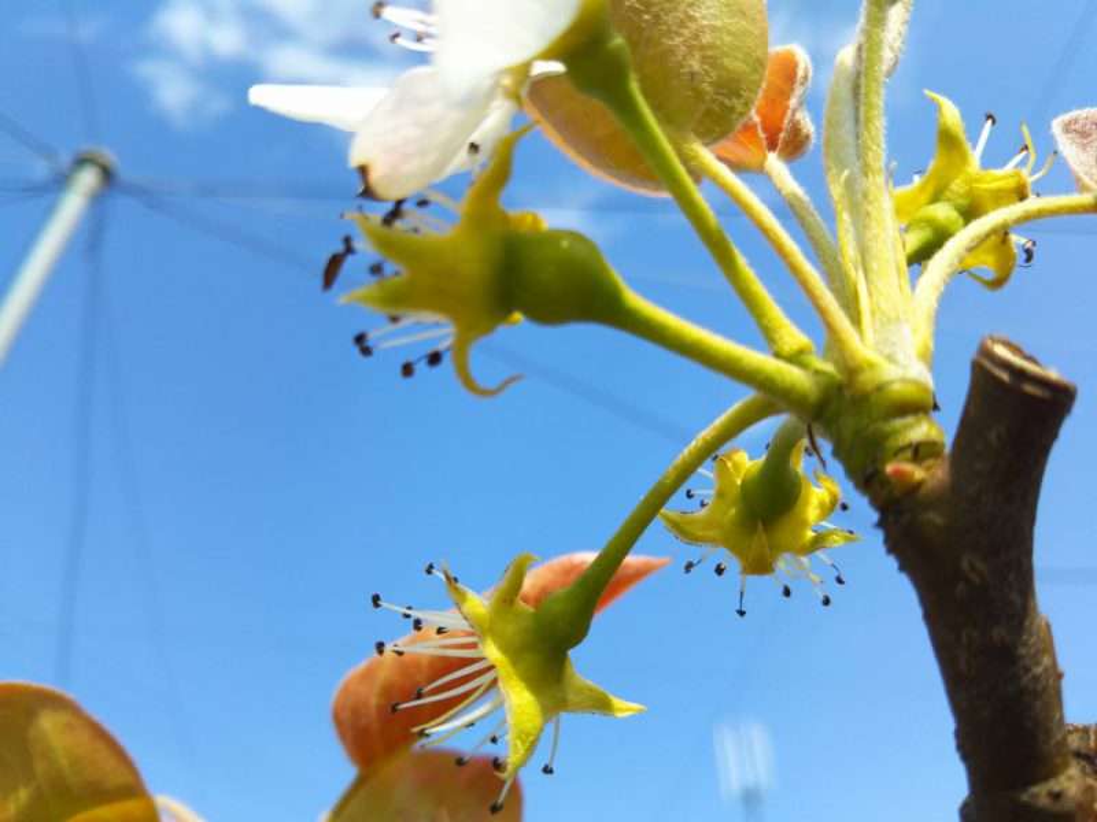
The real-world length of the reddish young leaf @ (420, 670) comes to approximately 3 centimeters.
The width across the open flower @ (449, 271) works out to 2 centimeters.
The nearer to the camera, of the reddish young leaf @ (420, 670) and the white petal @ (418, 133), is the white petal.
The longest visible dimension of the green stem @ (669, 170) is 3 centimeters.
